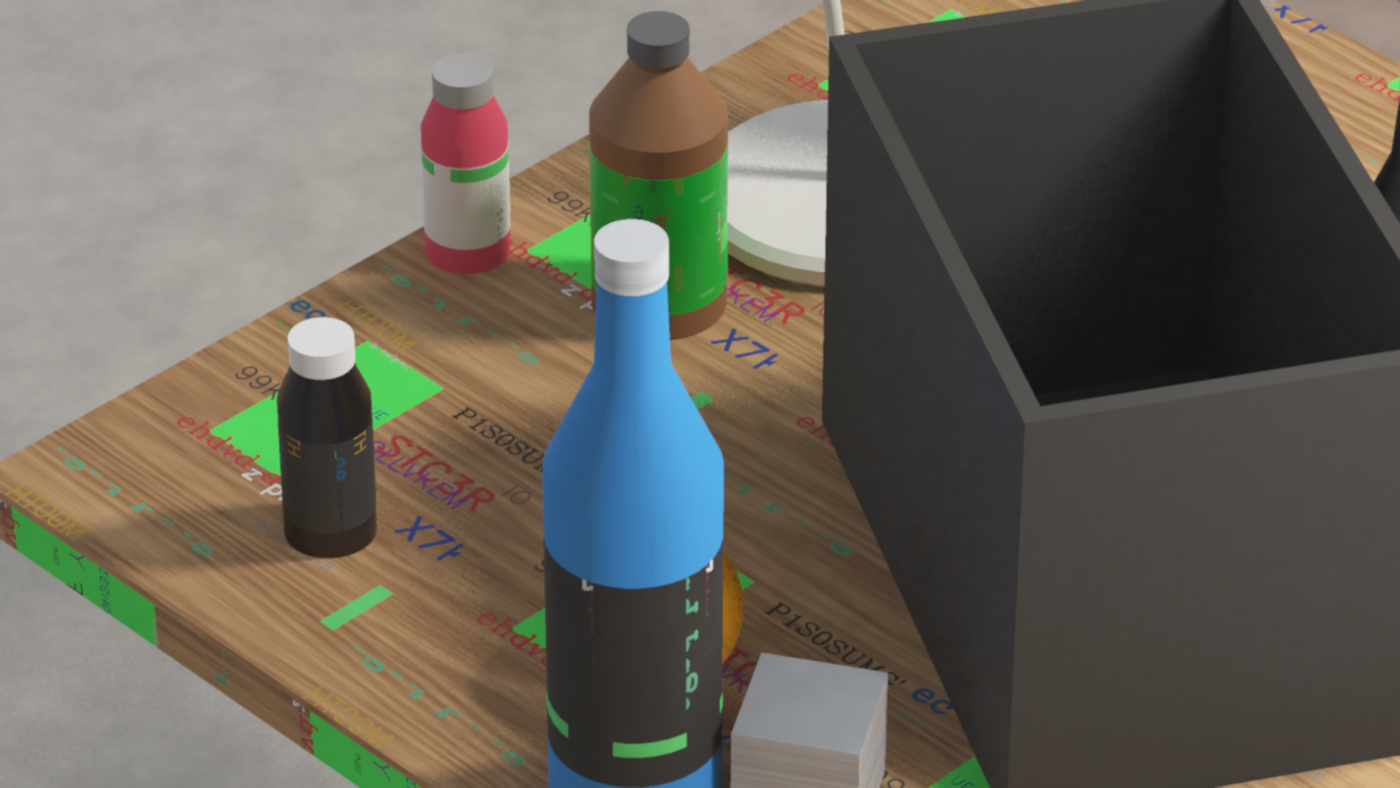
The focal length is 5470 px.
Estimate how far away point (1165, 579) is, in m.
2.331
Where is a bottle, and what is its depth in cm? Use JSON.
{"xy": [326, 443], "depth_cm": 249.9}
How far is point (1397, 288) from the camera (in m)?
2.361
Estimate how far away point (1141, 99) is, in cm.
254.6
